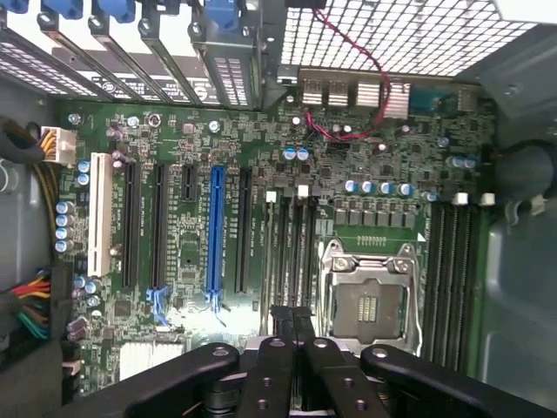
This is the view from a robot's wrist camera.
Q1. Estimate the camera's range to the socket seen at (x=370, y=300). Tell me briefly.
A1. About 0.257 m.

Q2. Judging from the image, how far is the point at (x=540, y=282) from the socket seen at (x=370, y=300)? Tell me briefly.
A2. About 0.108 m apart.

Q3. What's the distance from my viewpoint to the point at (x=128, y=348)? Tell me briefly.
A3. It's about 0.250 m away.

Q4. how far between the point at (x=453, y=185) and the point at (x=128, y=348)
Tell me briefly.
A4. About 0.272 m apart.

Q5. Is the point at (x=453, y=185) or the point at (x=180, y=382) the nearer one? Tell me briefly.
A5. the point at (x=180, y=382)

Q6. Is the point at (x=332, y=370) at less than 0.05 m from the camera?
A6. no

Q7. Is the point at (x=55, y=271) located more distant from the camera compared to the point at (x=15, y=74)?
A7. yes

Q8. Q: distance between the point at (x=180, y=382) and the point at (x=15, y=74)? Tell me briefly.
A8. approx 0.208 m

